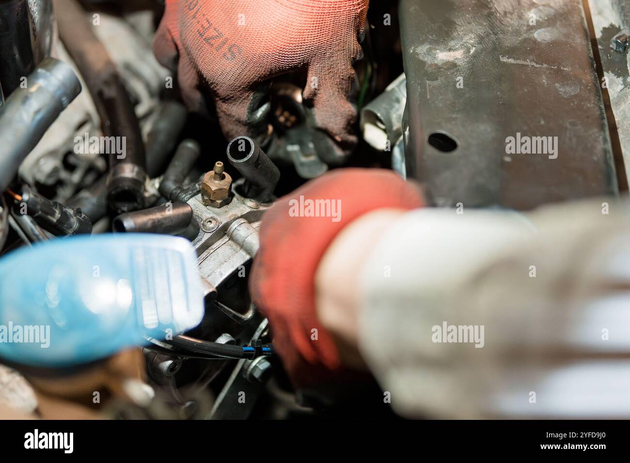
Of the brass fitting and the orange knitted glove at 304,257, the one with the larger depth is the brass fitting.
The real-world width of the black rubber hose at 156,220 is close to 1.5 cm.
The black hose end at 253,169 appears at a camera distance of 46.3 cm.
